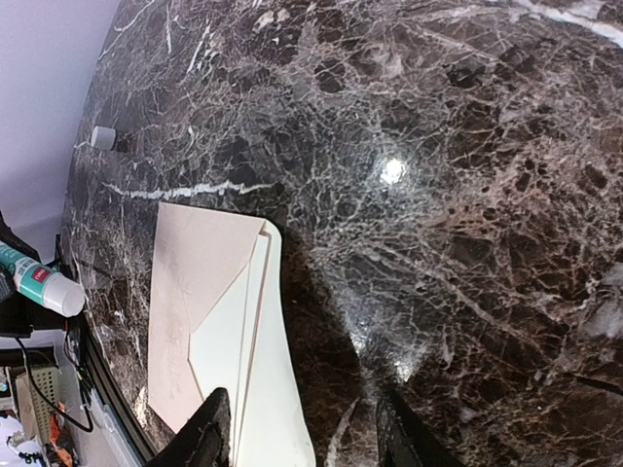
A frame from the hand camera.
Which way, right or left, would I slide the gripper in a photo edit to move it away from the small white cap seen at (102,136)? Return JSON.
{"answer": "right"}
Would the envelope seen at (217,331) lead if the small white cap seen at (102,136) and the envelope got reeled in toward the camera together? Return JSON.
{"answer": "yes"}
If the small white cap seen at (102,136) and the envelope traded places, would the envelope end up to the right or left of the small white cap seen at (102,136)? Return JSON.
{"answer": "left"}
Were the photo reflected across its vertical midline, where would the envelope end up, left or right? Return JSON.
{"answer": "right"}
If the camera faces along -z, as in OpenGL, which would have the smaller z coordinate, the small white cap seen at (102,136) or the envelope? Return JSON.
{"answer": "the small white cap"}
